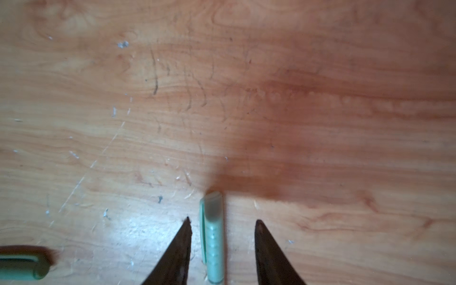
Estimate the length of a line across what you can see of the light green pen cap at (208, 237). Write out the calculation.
Actual size ≈ 1.7 cm
Endpoints: (200, 238), (224, 237)
Size in pixels = √((224 − 200)² + (238 − 237)²) = 24 px
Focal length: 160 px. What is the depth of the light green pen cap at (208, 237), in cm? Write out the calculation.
Depth = focal length × actual size ÷ size in pixels = 160 × 1.7 ÷ 24 = 11.3 cm
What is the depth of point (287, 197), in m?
0.110
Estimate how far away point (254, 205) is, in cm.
11.3
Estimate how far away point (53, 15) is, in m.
0.112
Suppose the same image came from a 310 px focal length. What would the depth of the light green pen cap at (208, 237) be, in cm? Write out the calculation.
Depth = focal length × actual size ÷ size in pixels = 310 × 1.7 ÷ 24 = 22.0 cm
